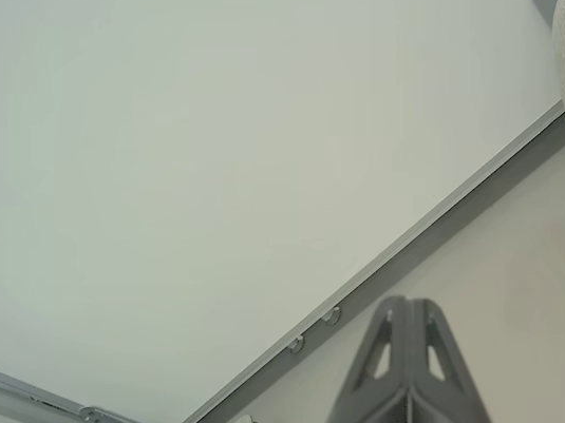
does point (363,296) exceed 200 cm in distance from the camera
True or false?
false
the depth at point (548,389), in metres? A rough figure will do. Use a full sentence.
The estimated depth of point (548,389) from the camera is 0.51 m.
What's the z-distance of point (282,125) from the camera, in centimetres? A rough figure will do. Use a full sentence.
The camera is separated from point (282,125) by 69 cm.
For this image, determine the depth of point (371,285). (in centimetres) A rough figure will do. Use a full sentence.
Seen from the camera, point (371,285) lies at a depth of 90 cm.
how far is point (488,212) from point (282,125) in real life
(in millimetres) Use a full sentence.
The direct distance between point (282,125) and point (488,212) works out to 343 mm.
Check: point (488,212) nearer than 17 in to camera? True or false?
false
